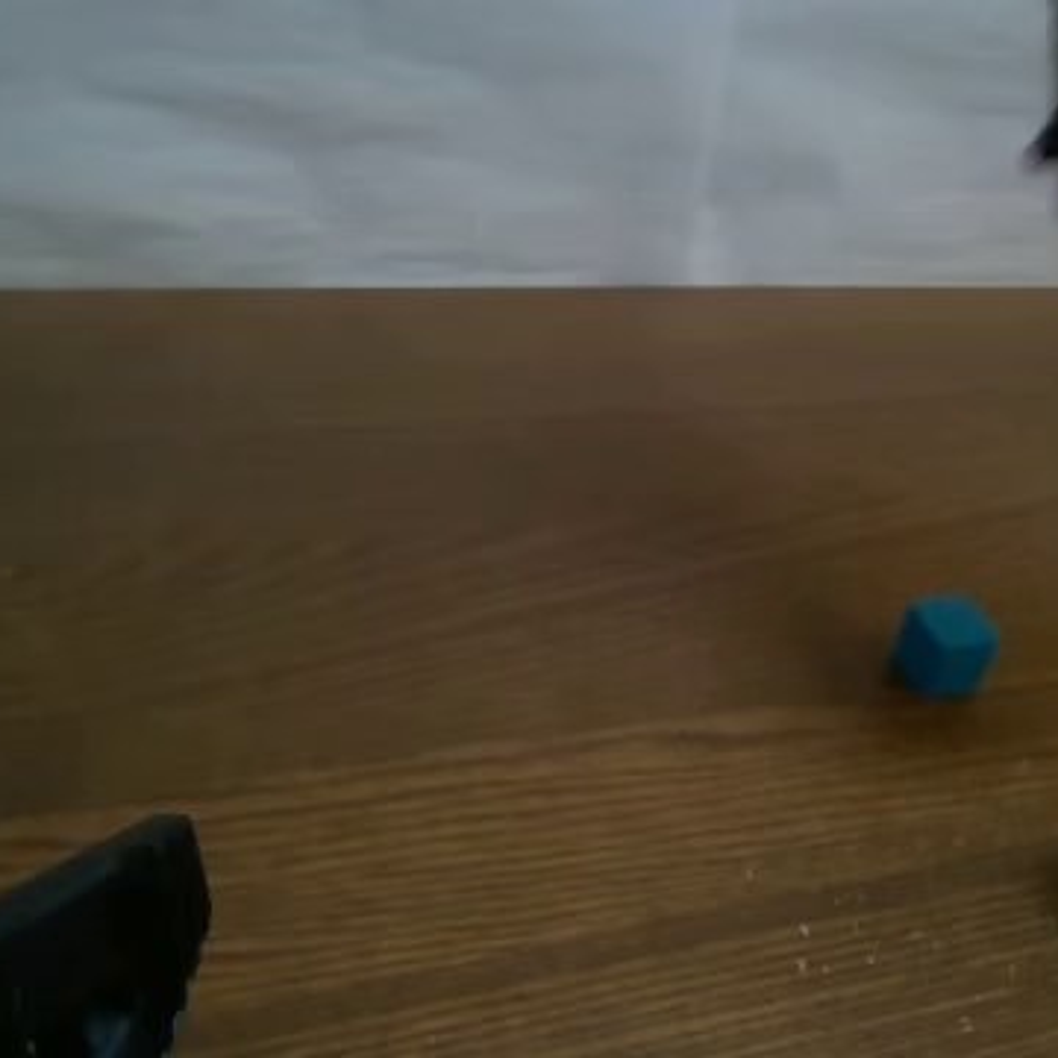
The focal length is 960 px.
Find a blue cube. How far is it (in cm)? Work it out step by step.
Location: (941, 645)
Endpoints: (894, 648), (997, 648)
Apparent span = 997 - 894 = 103 px
Physical span ~ 3.8 cm
Depth = focal length * physical span / apparent span = 960 * 3.8 / 103 = 35.4 cm
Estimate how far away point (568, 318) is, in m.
0.601
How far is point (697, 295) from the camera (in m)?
0.659
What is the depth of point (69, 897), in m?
0.079
